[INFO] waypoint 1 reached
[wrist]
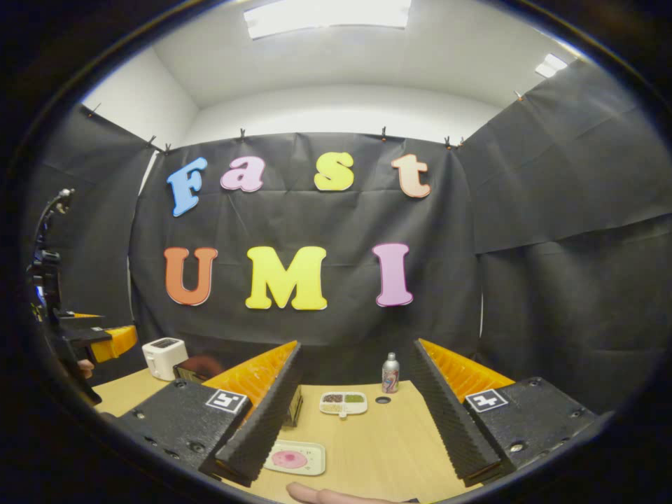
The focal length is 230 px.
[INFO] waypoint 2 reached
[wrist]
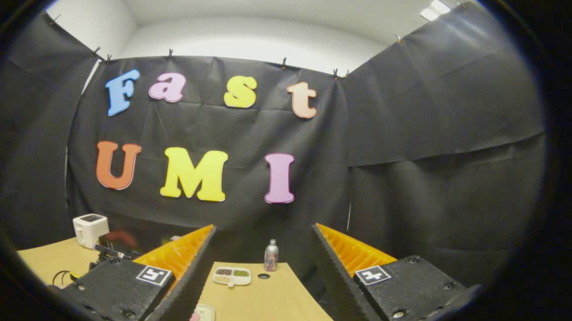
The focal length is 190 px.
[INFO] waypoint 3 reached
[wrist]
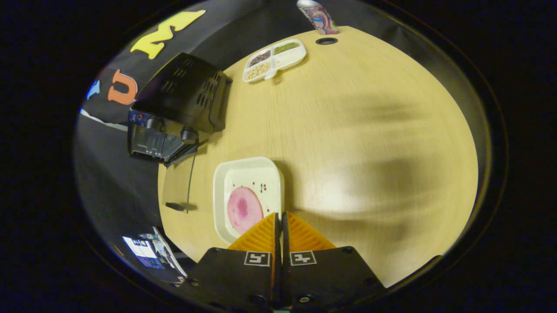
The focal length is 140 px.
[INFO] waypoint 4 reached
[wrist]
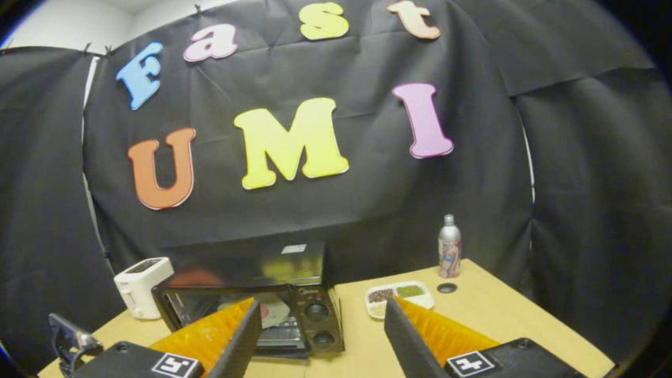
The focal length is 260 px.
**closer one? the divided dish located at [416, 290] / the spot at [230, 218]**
the divided dish located at [416, 290]

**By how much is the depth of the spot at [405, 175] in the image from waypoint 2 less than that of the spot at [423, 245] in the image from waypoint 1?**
22.8 cm

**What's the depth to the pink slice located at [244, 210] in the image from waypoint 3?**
17.9 cm

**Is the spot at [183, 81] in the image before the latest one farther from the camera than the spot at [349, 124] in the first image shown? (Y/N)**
N

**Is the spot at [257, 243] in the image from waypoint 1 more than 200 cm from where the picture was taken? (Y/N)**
N

